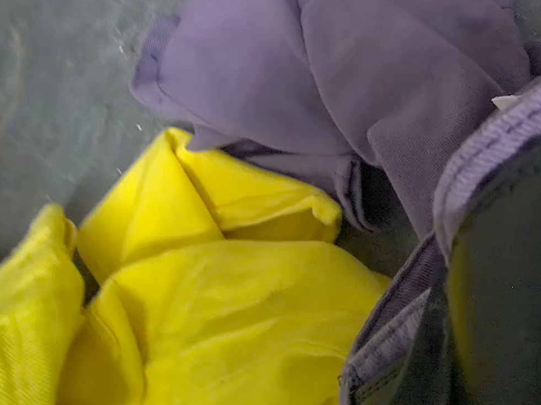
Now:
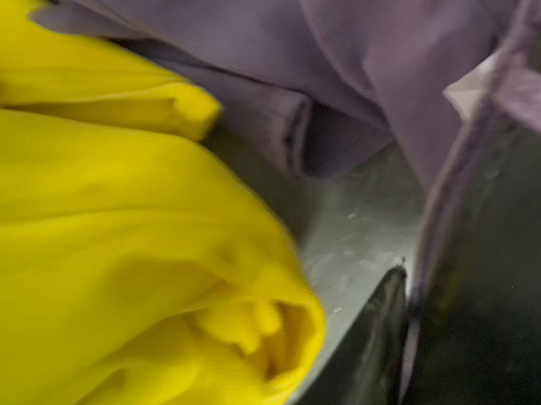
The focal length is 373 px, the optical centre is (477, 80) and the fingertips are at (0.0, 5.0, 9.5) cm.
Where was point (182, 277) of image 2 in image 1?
[330, 367]
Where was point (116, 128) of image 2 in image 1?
[281, 242]
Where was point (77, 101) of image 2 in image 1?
[259, 221]
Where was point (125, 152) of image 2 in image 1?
[287, 262]
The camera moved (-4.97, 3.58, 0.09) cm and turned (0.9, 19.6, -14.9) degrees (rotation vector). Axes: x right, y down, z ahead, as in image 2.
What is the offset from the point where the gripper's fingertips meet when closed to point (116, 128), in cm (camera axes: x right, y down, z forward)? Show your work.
Same point in image 1: (281, 242)
Lens distortion: small
With the camera's turn undone = (281, 242) rotated by (-0.9, -19.6, 14.9) degrees = (16, 209)
Shift in x = 16 − 116 = -100 px
Pixels from centre = 16 − 477 = -461 px
Depth = (focal length × move right − pixels from centre × move ahead) ÷ shift = (373 × (-4.97) − (-461) × 0.09) ÷ (-100) = (-1853.81 − (-41.49)) ÷ (-100) = -1812.32 ÷ (-100) = 18.1 cm
Right of the camera ≈ -17.6 cm
Down from the camera ≈ 2.2 cm
From the fingertips = (right, down, depth) − fingertips = (-17.6, 2.2, 18.1) − (0.0, 5.0, 9.5) = (-17.6, -2.8, 8.6) cm
Between the fingers? no
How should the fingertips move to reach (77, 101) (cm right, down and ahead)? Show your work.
Same point in image 1: (259, 221)
Lens distortion: small
With the camera's turn undone = (259, 221) rotated by (-0.9, -19.6, 14.9) degrees = (-15, 176)
Shift in x = -15 − 77 = -92 px
Pixels from centre = -15 − 477 = -492 px
Depth = (focal length × move right − pixels from centre × move ahead) ÷ shift = (373 × (-4.97) − (-492) × 0.09) ÷ (-92) = (-1853.81 − (-44.28)) ÷ (-92) = -1809.53 ÷ (-92) = 19.7 cm
Right of the camera = (x − centre x) × depth ÷ focal length = (77 − 477) × 19.7 ÷ 373 = -21.1 cm
Down from the camera = (y − centre y) × depth ÷ focal length = (101 − 80) × 19.7 ÷ 373 = 1.1 cm
From the fingertips = (right, down, depth) − fingertips = (-21.1, 1.1, 19.7) − (0.0, 5.0, 9.5) = (-21.1, -3.9, 10.2) cm
Between the fingers? no
